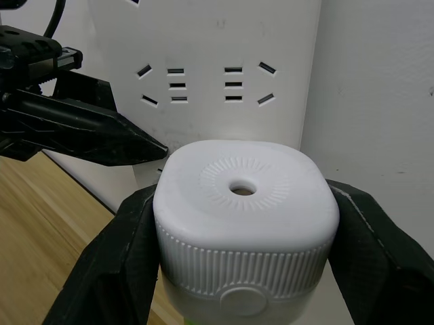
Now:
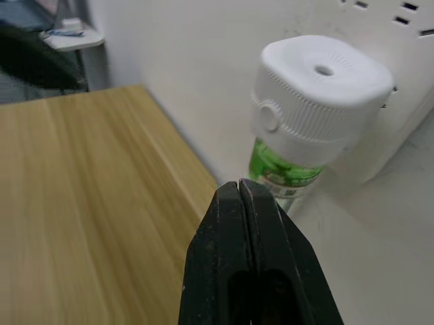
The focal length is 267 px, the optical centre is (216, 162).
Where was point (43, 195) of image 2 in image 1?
out of view
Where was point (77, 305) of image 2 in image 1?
out of view
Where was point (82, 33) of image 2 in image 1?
out of view
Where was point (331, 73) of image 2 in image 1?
moved
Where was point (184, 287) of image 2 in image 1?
on the gripper
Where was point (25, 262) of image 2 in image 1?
out of view
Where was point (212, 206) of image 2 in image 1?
on the gripper
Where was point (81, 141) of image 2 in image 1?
out of view
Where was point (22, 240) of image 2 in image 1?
out of view
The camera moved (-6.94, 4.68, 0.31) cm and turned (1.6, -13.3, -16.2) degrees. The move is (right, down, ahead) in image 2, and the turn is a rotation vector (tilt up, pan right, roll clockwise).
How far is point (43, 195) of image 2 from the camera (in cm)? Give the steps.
Same point in image 1: out of view, so can't triangulate
Depth ≈ 36.2 cm
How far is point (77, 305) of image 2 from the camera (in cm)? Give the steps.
Same point in image 1: out of view, so can't triangulate
Depth ≈ 27.2 cm
